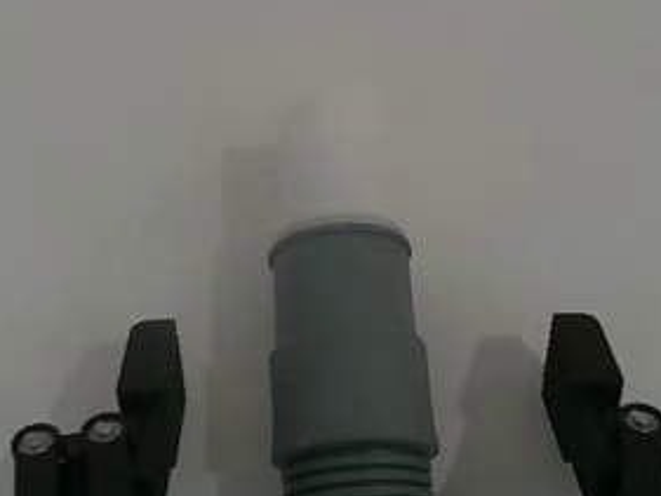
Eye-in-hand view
Prompt: Tell me how far into the scene point (652,311) sits, measured from the camera. No need to be exact.
Response: 16 centimeters.

Prompt: What's the camera's distance to point (1,92)? No need to be exact.
Response: 17 centimeters.

Prompt: From this vantage point, how far off is point (165,59)? No need to be exact.
Response: 18 centimeters.

Prompt: Let me know how far beyond point (95,280) point (485,52) sits along the viewing direction. No need to be exact.
Response: 3 centimeters.

